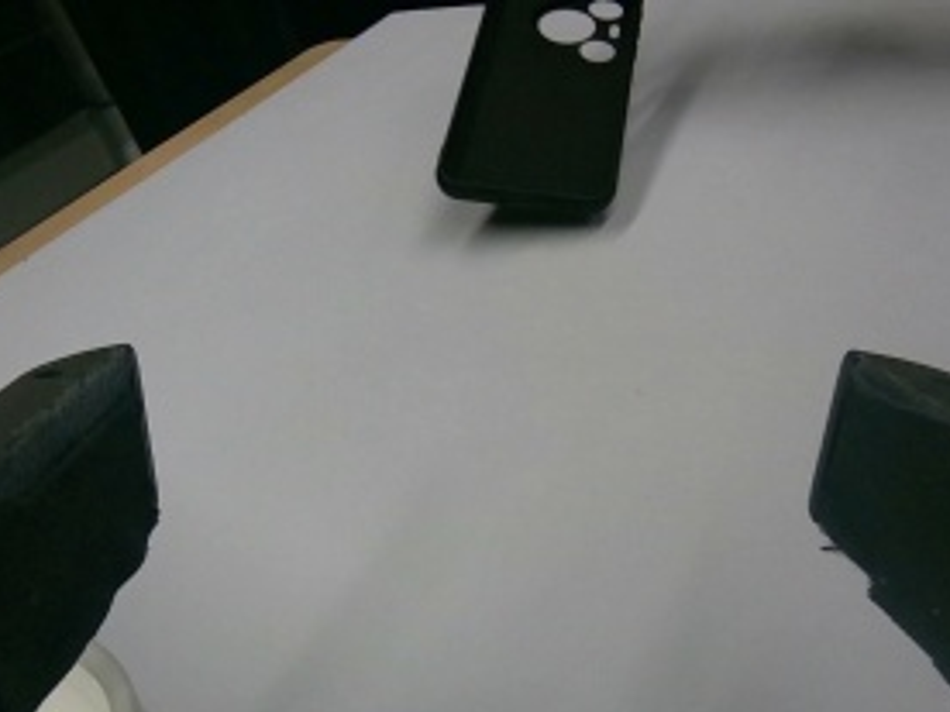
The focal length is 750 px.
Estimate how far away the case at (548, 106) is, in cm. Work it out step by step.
Physical span ≈ 7.7 cm
Endpoints: (458, 94), (625, 118)
Span in the image = √((625 - 458)² + (118 - 94)²) = 169 px
Distance from the camera = focal length · physical span / span in the image = 750 · 7.7 / 169 = 34.2 cm
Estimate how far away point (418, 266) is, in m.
0.34
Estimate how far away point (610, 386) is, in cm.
25.2
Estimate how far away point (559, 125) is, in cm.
33.5
